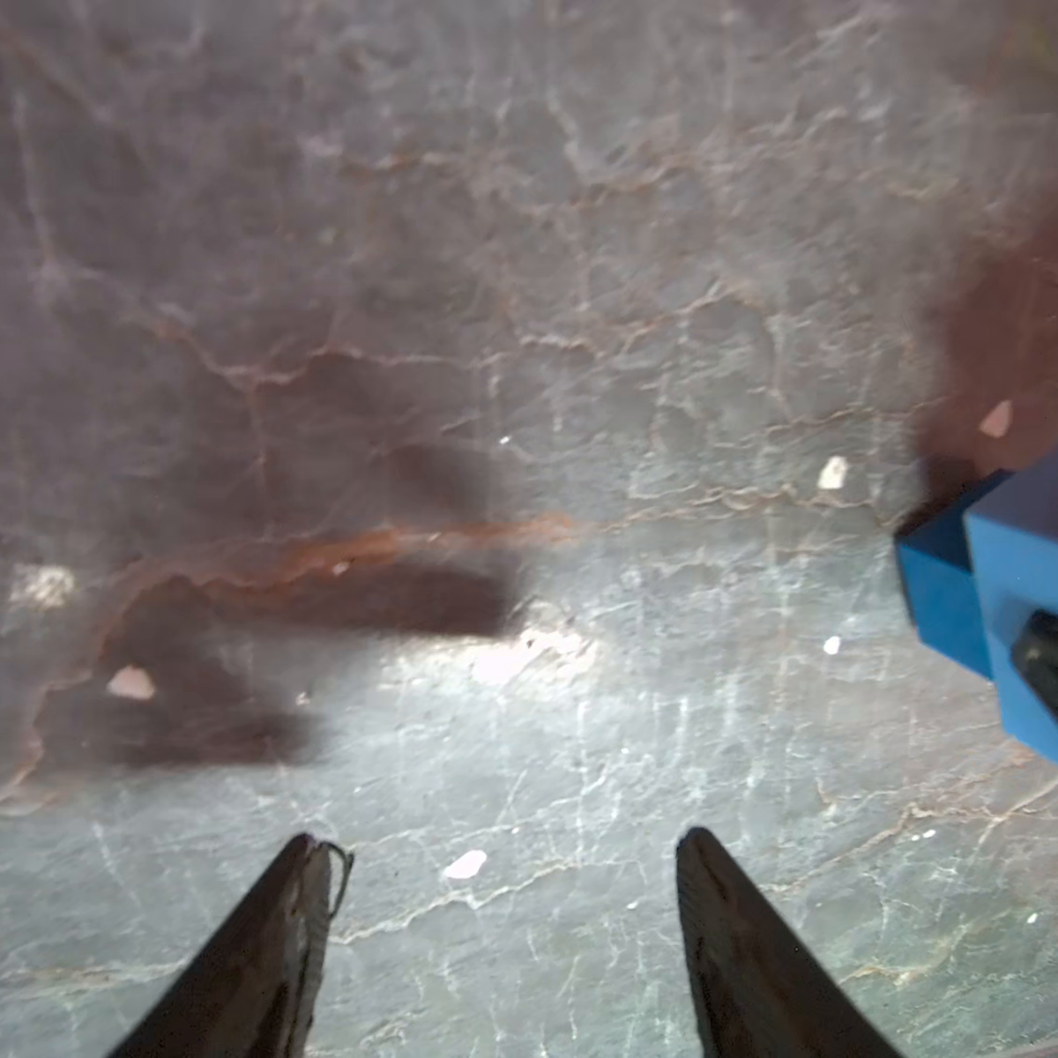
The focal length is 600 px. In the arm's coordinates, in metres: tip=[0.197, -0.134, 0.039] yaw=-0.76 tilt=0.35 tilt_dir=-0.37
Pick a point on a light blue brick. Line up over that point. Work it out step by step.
Light blue brick: at (1015, 523)
Going straight down, the gripper lands at: (455, 740)
Gap right in the image ~ 0.101 m
Gap up in the image ~ 0.043 m
Image right, in the arm's axes = (cos(yaw), sin(yaw)) = (cos(-0.76), sin(-0.76)) = (0.725, -0.689)
Image up, in the arm's axes = (-sin(yaw), cos(yaw)) = (0.689, 0.725)
Move = gap right * image right + gap up * image up = 0.101 * (0.725, -0.689) + 0.043 * (0.689, 0.725) = (0.103, -0.038) m
Goal = tip + move = (0.197, -0.134) + (0.103, -0.038) = (0.300, -0.172) m
Length of the move = sqrt(0.103**2 + (-0.038)**2) = 0.110 m
Lined up before the move (within 0.02 m)? 0.110 >= 0.02, so no
